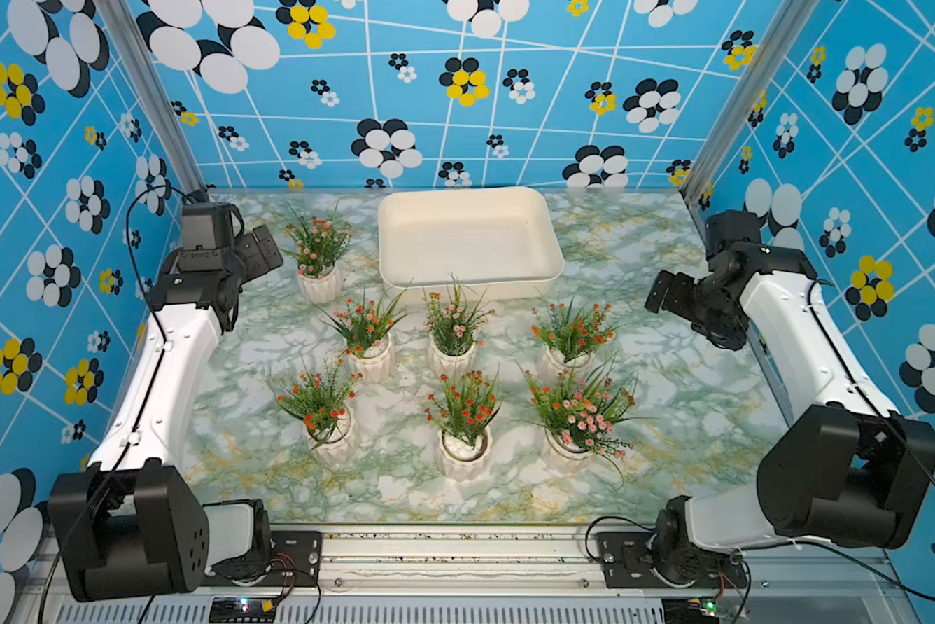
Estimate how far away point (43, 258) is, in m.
0.766
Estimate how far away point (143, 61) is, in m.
0.974
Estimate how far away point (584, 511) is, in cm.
79.6
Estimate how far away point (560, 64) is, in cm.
101.9
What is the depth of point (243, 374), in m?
0.942
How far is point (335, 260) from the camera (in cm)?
100.4
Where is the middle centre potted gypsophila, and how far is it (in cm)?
(453, 321), 85.9 cm
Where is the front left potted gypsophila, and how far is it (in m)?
(322, 402), 0.787 m
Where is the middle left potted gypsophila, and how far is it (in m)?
(366, 326), 0.850 m
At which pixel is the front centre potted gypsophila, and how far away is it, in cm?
(466, 409), 74.4 cm
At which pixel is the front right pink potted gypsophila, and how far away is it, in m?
(579, 415), 0.734 m
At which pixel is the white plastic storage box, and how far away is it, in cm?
(502, 241), 115.1 cm
